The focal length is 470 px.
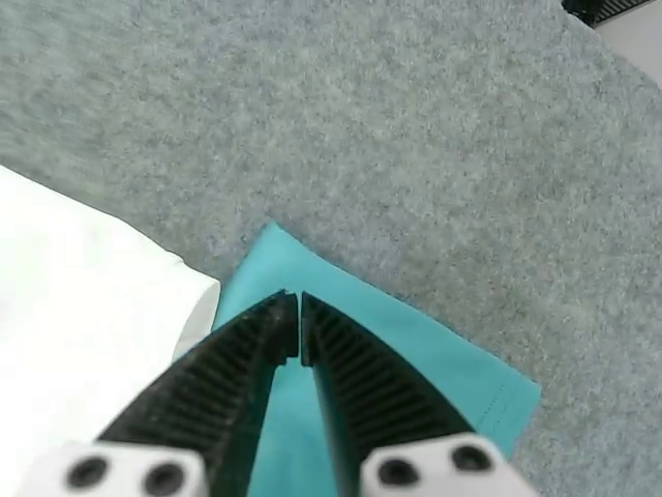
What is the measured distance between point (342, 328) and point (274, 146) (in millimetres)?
142

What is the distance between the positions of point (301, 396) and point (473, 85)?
19.4cm

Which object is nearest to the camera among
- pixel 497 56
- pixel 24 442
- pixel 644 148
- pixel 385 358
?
pixel 385 358

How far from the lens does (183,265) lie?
21.7 centimetres

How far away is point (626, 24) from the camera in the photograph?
0.953 meters

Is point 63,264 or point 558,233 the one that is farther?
point 558,233

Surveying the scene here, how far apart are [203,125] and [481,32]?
0.546 feet

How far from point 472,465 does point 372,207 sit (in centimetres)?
18.3

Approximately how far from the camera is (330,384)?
3.89 inches

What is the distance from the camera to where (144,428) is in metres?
0.084

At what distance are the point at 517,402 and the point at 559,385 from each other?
0.216ft

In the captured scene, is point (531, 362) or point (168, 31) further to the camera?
point (531, 362)

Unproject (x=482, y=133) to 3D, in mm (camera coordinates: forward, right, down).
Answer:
(271, 90, -63)

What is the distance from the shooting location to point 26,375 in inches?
7.91

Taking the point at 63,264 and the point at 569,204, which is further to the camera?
the point at 569,204

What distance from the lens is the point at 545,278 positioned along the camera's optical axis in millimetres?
287

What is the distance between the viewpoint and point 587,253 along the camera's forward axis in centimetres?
29.6

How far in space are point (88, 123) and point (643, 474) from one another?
0.398 metres

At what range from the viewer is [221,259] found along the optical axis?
0.230m

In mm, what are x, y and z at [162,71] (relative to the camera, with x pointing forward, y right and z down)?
(220, -76, -80)

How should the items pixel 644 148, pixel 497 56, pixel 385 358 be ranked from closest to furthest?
pixel 385 358, pixel 497 56, pixel 644 148

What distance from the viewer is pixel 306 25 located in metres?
0.239

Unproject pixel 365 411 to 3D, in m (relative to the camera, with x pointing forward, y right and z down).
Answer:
(0.090, 0.007, 0.032)
